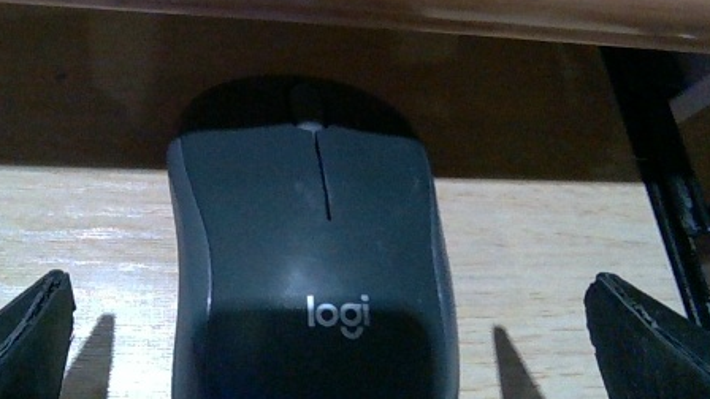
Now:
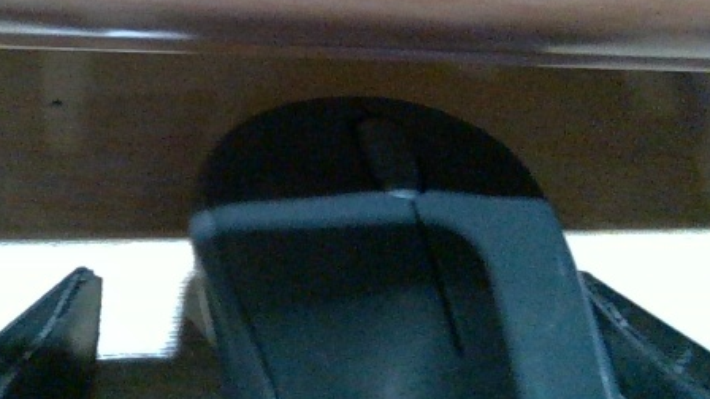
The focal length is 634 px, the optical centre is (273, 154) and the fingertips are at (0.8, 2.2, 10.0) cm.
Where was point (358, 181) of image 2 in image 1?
[281, 119]
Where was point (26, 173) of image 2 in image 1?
[70, 124]
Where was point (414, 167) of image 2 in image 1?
[321, 112]
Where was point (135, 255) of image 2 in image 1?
[137, 179]
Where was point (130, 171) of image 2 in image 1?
[137, 124]
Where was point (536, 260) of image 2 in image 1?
[398, 173]
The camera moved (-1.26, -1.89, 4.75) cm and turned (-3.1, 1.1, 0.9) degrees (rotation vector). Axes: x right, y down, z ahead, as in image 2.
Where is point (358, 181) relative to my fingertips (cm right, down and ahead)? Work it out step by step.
Match in image 1: (281, 119)
Lens distortion: small
With the camera's turn undone = (281, 119) rotated by (3.1, -1.1, -0.9) degrees = (268, 84)
Shift in y = 84 - 181 = -97 px
Pixels from centre = 84 - 154 = -70 px
Depth = (focal length · move down - pixels from centre · move ahead) / shift = (634 · (-1.89) - (-70) · 4.75) / (-97) = (-1198.26 - (-332.5)) / (-97) = -865.76 / (-97) = 8.9 cm
Right of the camera = (x - centre x) · depth / focal length = (358 - 273) · 8.9 / 634 = 1.2 cm
Down from the camera = (y - centre y) · depth / focal length = (181 - 154) · 8.9 / 634 = 0.4 cm
From the fingertips = (right, down, depth) - fingertips = (1.2, 0.4, 8.9) - (0.8, 2.2, 10.0) = (0.4, -1.8, -1.1) cm
Between the fingers? no
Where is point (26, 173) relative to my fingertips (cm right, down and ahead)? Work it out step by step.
Match in image 1: (70, 124)
Lens distortion: small
With the camera's turn undone = (70, 124) rotated by (3.1, -1.1, -0.9) degrees = (55, 93)
Shift in y = 93 - 173 = -80 px
Pixels from centre = 93 - 154 = -61 px
Depth = (focal length · move down - pixels from centre · move ahead) / shift = (634 · (-1.89) - (-61) · 4.75) / (-80) = (-1198.26 - (-289.75)) / (-80) = -908.51 / (-80) = 11.4 cm
Right of the camera = (x - centre x) · depth / focal length = (26 - 273) · 11.4 / 634 = -4.4 cm
Down from the camera = (y - centre y) · depth / focal length = (173 - 154) · 11.4 / 634 = 0.3 cm
From the fingertips = (right, down, depth) - fingertips = (-4.4, 0.3, 11.4) - (0.8, 2.2, 10.0) = (-5.2, -1.9, 1.4) cm
Between the fingers? no
